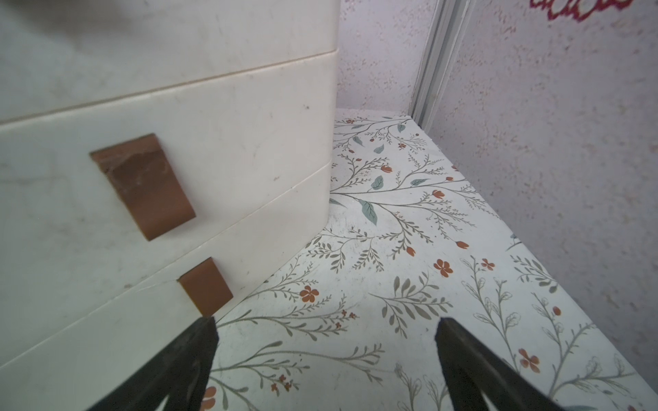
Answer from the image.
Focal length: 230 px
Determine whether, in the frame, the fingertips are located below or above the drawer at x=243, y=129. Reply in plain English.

The fingertips appear below the drawer at x=243, y=129 in the frame.

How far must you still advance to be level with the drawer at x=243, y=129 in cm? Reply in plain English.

Still 5.8 cm.

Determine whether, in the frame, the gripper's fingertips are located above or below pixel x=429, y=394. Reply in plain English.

In the frame, the gripper's fingertips are above pixel x=429, y=394.

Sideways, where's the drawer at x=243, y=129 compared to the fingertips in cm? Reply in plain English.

That's 4.4 cm left.

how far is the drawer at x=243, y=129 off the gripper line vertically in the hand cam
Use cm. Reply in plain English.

Moving 6.6 cm up aligns it.

